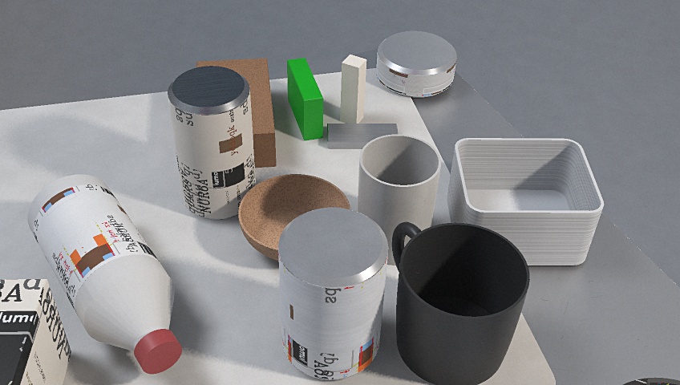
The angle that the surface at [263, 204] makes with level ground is 52°.
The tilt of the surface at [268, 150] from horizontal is 90°.
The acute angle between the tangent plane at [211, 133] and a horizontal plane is 90°.
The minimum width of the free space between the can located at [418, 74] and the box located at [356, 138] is 5.7 cm.
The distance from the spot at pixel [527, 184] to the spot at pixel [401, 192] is 17.6 cm.
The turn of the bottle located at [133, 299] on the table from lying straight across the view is 56°.
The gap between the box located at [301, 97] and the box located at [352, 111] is 2.4 cm.
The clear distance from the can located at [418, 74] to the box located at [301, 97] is 8.3 cm.
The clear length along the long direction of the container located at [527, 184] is 10.7 cm.
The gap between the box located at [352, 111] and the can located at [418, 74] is 5.3 cm.
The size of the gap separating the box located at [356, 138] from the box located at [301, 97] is 0.4 cm.
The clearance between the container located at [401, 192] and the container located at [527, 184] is 2.1 cm.
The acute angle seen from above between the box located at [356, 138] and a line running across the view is 2°.
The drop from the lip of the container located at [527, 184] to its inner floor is 5.9 cm.
